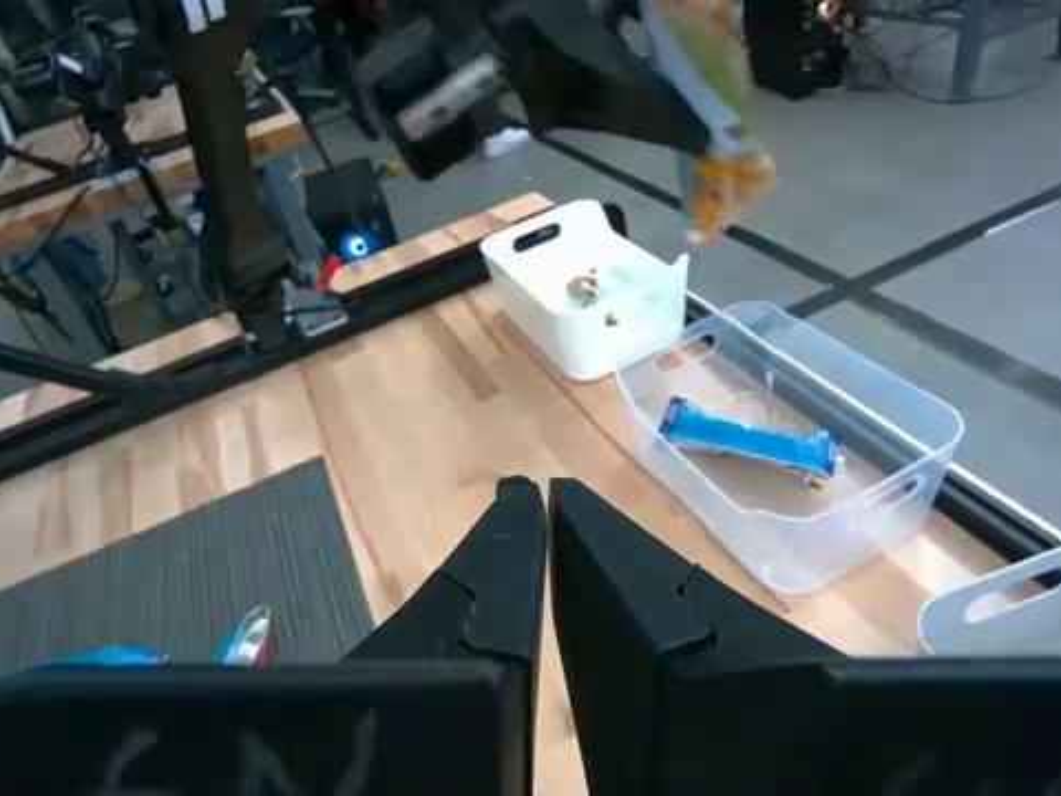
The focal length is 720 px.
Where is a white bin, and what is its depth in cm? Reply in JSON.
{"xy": [754, 365], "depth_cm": 59.9}
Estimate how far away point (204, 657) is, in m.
0.505
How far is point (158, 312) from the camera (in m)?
2.821
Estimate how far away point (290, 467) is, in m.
0.655
